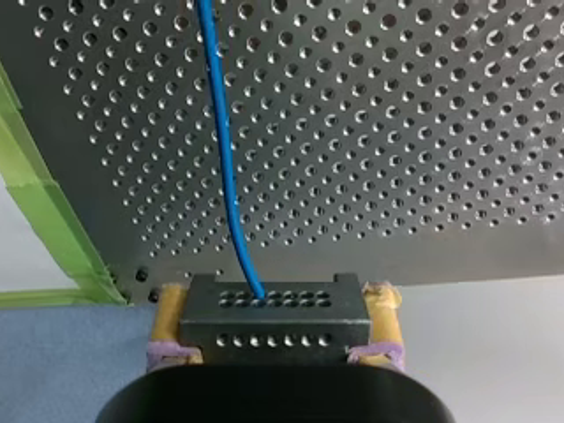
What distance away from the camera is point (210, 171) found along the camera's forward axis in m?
0.394

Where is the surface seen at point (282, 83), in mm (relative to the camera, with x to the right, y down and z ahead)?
(1, -83, 347)

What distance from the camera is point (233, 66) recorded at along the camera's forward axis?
0.336 metres

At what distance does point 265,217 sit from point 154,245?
4.05 inches

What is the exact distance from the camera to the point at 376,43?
323mm

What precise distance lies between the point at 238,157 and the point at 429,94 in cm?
13.6

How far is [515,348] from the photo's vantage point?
52.7cm

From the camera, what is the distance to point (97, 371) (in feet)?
1.932

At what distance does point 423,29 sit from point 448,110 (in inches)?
2.32

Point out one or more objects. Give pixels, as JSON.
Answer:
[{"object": "black connector", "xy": [274, 321]}, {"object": "blue cable", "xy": [224, 159]}]

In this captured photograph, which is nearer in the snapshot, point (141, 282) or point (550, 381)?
point (141, 282)

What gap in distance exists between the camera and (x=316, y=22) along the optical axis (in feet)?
1.035

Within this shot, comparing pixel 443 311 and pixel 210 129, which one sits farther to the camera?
pixel 443 311

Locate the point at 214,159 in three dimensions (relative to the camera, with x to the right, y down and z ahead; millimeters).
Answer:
(-50, -38, 386)

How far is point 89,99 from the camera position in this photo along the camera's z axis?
36.2 centimetres

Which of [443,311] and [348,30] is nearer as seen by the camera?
[348,30]

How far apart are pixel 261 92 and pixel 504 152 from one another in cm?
17.1

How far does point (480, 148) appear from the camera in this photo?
36.9 cm
